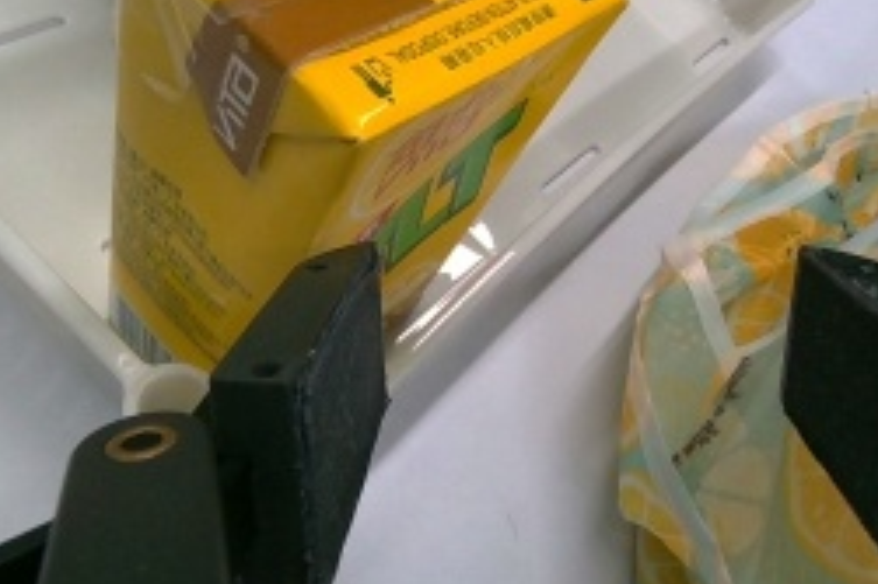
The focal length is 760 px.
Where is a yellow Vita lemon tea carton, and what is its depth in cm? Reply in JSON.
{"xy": [365, 26], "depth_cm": 9.5}
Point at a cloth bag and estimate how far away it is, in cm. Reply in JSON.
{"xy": [806, 582], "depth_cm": 15.5}
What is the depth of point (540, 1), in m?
0.113
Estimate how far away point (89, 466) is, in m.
0.065
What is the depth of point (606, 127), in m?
0.275
